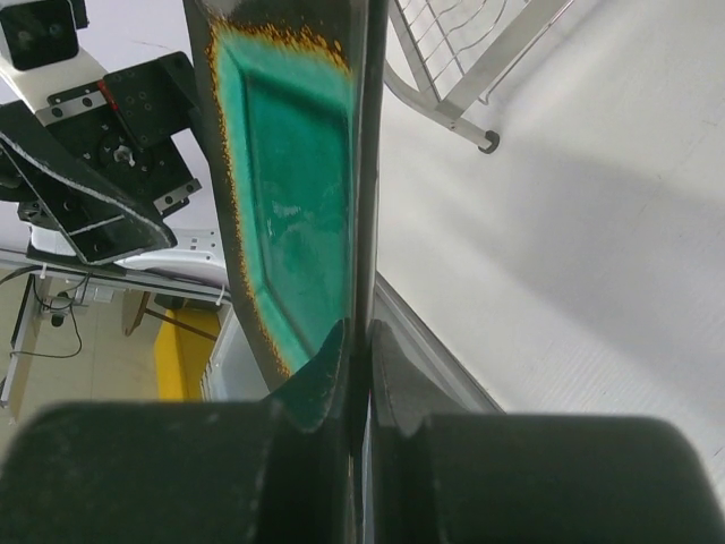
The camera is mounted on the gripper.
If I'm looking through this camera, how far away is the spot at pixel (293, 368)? 225 millimetres, roughly.
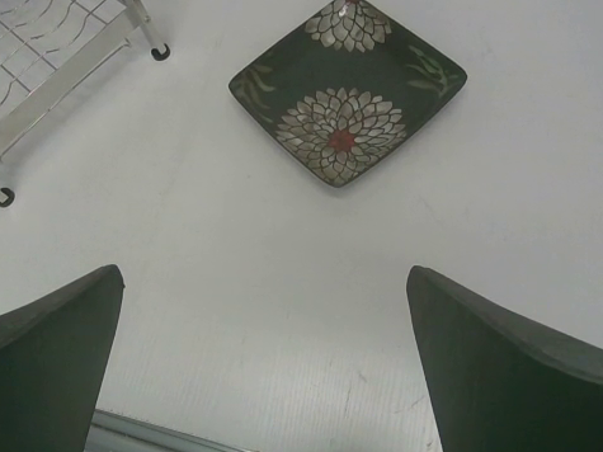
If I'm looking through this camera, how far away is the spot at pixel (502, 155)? 507 millimetres, roughly.
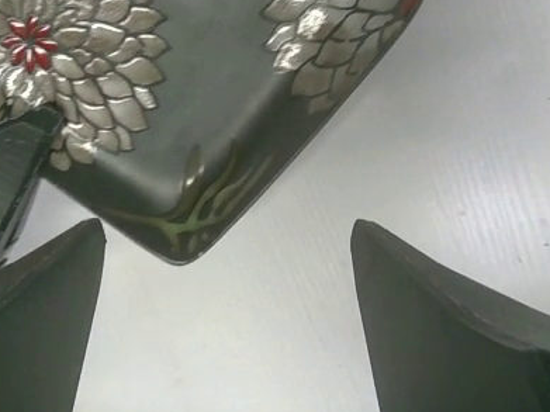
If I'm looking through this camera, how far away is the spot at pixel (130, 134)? 263 millimetres, roughly.
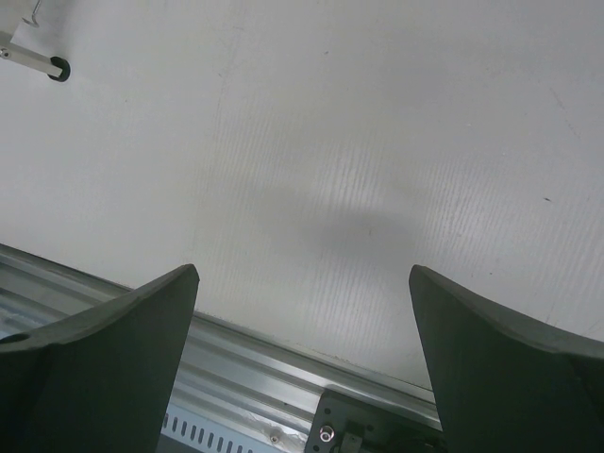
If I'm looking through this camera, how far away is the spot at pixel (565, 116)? 275 millimetres, roughly.
